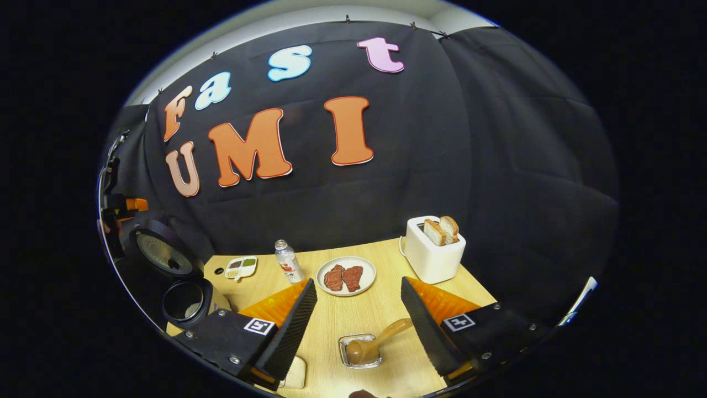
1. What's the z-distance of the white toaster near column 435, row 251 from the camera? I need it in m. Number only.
0.39
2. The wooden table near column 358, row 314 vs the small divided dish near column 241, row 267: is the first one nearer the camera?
Yes
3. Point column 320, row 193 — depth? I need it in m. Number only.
0.66
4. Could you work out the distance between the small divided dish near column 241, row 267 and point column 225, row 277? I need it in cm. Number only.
10
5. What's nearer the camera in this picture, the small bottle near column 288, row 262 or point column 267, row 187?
small bottle near column 288, row 262
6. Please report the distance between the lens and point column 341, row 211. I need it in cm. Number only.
69
